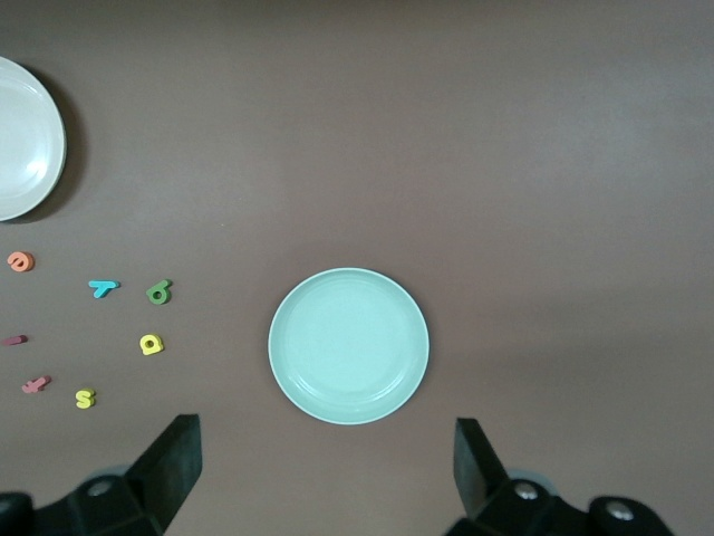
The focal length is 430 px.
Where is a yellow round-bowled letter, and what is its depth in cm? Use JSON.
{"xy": [152, 345], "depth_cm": 56.6}
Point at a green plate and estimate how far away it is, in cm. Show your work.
Location: (348, 345)
Edges: (268, 346), (430, 346)
Apparent span = 430 - 268 = 162 px
Physical span ≈ 20.1 cm
Distance from the camera = focal length × physical span / apparent span = 430 × 20.1 / 162 = 53.4 cm
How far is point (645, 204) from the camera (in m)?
0.534
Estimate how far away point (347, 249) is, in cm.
54.7
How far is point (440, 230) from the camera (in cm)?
54.2
